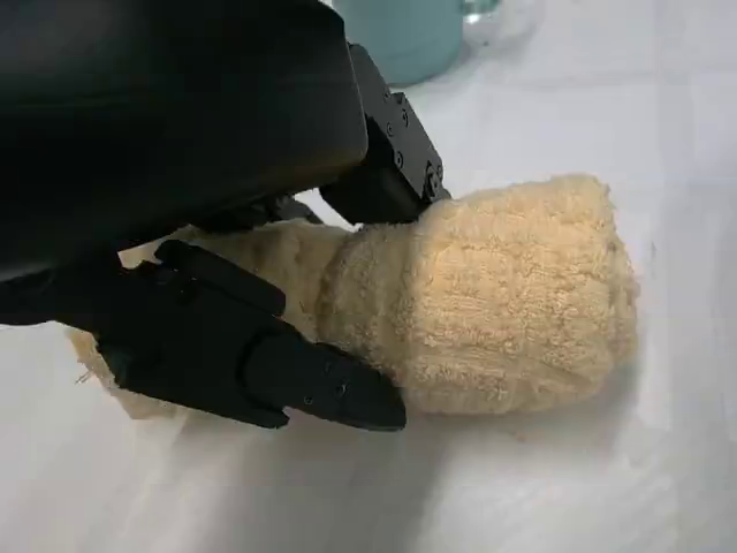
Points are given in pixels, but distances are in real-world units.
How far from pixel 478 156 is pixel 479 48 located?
0.11 meters

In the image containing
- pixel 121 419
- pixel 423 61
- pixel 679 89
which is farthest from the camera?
pixel 423 61

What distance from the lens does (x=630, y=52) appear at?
0.24 metres

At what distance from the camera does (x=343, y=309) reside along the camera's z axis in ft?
0.41

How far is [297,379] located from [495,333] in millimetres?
50

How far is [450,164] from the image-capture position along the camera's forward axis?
227 millimetres

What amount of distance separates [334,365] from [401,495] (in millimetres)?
57

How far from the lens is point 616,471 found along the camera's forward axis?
4.86 inches

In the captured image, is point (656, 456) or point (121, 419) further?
point (121, 419)

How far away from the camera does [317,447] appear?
0.15m

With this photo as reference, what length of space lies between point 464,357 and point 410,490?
0.164ft

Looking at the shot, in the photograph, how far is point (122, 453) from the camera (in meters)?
0.18

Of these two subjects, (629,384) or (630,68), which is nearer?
(629,384)

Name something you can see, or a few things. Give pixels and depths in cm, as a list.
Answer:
- rolled beige towel (507, 300): 11.4 cm

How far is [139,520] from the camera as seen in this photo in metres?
0.16

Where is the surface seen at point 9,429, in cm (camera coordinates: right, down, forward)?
(-16.9, 7.0, 20.8)

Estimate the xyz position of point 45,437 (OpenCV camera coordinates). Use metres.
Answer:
(-0.145, 0.070, 0.198)

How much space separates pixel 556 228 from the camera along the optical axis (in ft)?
0.38
